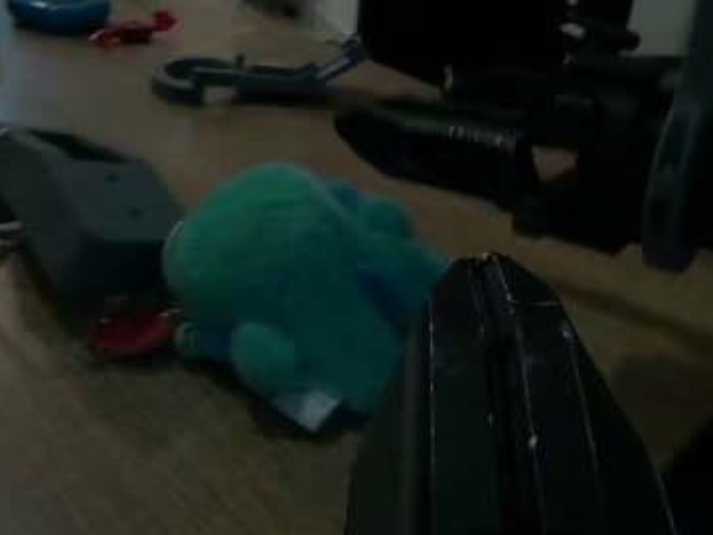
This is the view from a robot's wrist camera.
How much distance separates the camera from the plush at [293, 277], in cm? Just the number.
28.5
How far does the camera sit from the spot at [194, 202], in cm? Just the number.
40.5
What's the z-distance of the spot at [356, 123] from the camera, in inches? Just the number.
11.2
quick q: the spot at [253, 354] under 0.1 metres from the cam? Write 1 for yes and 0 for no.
0
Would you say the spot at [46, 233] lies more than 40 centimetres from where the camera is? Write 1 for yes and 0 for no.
0
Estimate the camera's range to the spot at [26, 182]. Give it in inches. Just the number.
13.2
